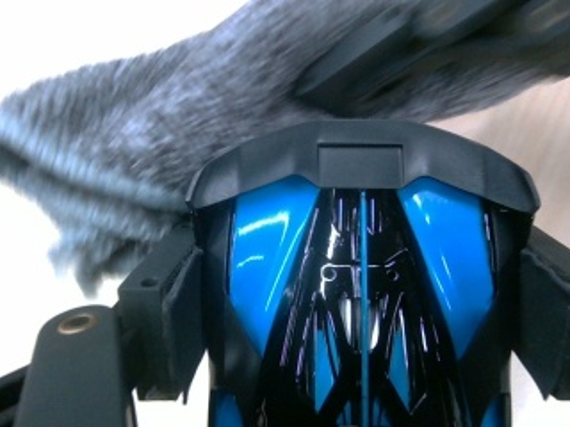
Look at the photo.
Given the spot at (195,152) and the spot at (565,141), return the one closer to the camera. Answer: spot at (195,152)
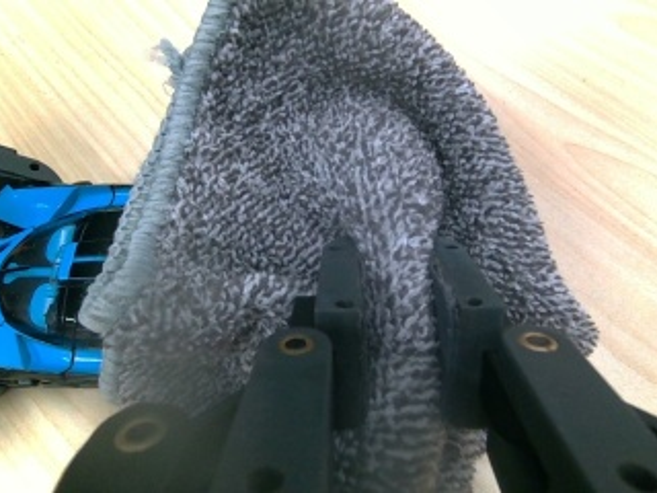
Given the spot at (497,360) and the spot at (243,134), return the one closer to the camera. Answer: spot at (497,360)
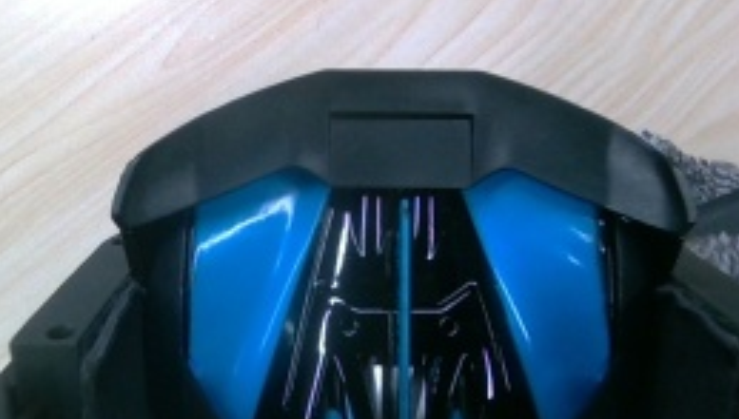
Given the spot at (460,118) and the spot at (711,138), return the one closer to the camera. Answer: spot at (460,118)
